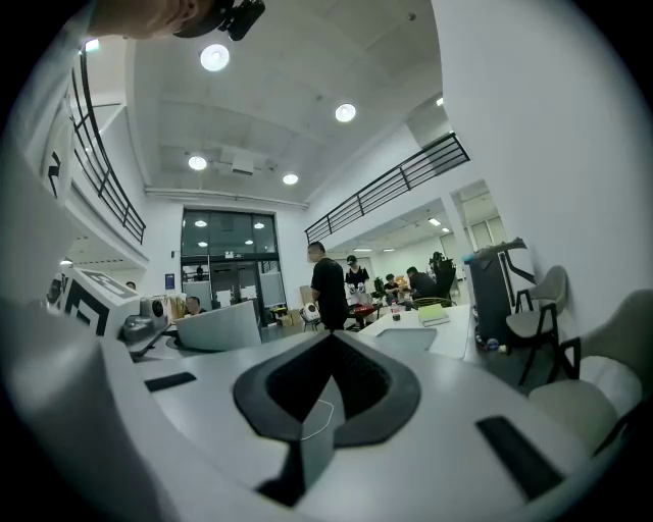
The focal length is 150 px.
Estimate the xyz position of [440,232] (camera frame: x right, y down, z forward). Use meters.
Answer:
(4.853, -1.104, 5.919)

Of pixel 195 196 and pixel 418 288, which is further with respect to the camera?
pixel 195 196

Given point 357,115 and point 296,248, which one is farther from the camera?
point 296,248

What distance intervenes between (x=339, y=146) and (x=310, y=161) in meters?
1.157

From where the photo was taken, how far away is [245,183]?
16.090 ft

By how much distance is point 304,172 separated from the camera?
5495 mm

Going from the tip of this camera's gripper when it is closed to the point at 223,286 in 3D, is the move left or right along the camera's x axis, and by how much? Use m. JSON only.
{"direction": "left", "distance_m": 3.554}

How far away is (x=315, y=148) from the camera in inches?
177.70

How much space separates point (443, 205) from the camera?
138.50 inches

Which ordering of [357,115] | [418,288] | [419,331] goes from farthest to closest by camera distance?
[357,115]
[418,288]
[419,331]

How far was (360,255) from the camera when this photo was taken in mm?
6488

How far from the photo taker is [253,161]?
4.098 m

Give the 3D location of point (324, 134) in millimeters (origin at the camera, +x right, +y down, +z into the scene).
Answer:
(-157, -3841, 4023)

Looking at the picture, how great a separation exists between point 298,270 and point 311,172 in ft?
12.865

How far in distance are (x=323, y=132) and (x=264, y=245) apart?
4522 millimetres

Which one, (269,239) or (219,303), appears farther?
(269,239)

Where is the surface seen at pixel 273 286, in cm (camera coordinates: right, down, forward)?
(-214.1, 111.1, 564.5)

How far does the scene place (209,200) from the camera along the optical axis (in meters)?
4.411

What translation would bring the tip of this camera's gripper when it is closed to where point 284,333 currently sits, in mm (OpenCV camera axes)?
(-1326, 2158, 4018)

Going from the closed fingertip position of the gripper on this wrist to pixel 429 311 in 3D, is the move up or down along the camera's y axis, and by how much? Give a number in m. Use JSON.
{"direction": "down", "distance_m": 0.305}

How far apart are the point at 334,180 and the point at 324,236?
2098 mm

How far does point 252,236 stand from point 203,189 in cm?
253.2

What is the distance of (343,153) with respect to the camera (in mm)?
4702

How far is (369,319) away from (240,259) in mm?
4806

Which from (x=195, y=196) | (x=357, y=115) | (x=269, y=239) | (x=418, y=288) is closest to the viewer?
(x=418, y=288)

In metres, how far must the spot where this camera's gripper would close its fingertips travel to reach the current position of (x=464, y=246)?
3.555

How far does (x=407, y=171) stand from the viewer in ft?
10.976
